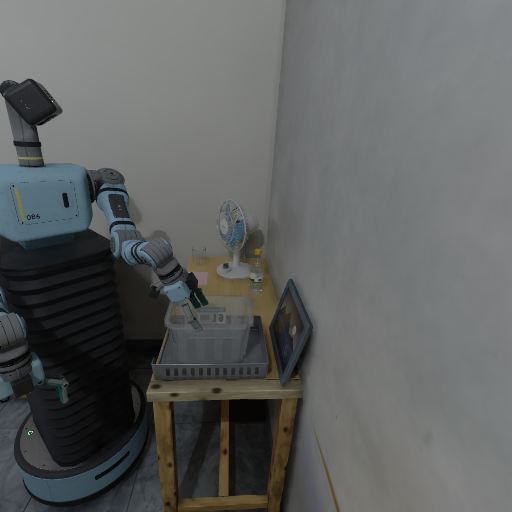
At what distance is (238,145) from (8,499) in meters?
1.88

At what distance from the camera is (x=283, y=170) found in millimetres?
1305

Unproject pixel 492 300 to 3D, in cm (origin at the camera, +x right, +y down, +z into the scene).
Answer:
(21.7, 4.1, 26.7)

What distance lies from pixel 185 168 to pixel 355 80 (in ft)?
3.88

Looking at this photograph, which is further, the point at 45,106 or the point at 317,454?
the point at 45,106

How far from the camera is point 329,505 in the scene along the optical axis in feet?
2.13

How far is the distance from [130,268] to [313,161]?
54.32 inches

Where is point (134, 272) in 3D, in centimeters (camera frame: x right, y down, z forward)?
(-75.4, 10.2, 180.4)

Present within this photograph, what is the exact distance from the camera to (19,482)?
1.25m

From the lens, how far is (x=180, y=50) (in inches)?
54.78

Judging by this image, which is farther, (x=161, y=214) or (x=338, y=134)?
(x=161, y=214)

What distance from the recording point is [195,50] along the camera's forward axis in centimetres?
139.6

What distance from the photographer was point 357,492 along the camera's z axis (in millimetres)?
519

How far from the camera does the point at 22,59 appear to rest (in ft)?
4.44

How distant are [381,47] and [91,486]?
164.6 cm

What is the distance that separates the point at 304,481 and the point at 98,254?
0.93 m

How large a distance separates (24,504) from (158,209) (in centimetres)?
141.8

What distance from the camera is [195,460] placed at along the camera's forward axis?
4.533ft

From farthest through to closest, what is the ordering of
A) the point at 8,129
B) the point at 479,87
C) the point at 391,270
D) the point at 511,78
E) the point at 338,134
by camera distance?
the point at 8,129, the point at 338,134, the point at 391,270, the point at 479,87, the point at 511,78

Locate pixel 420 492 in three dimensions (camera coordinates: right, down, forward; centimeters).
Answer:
(20.2, 29.0, 35.6)

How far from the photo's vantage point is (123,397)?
1.19m

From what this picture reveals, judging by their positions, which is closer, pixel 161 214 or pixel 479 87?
pixel 479 87

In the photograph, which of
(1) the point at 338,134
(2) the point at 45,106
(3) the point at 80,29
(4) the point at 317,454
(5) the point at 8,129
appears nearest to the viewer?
(1) the point at 338,134
